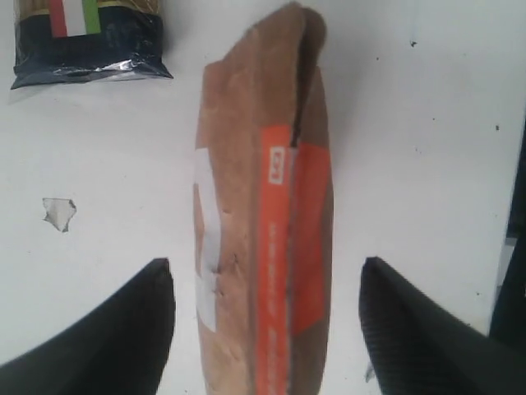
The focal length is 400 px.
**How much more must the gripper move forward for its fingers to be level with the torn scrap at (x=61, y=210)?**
0.142 meters

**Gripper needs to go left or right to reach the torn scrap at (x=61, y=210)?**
left

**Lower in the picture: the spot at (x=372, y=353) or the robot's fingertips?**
the spot at (x=372, y=353)

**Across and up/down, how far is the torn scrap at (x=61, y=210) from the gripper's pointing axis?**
0.133 meters left / 0.041 meters down

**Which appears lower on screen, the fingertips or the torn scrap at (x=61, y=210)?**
the fingertips

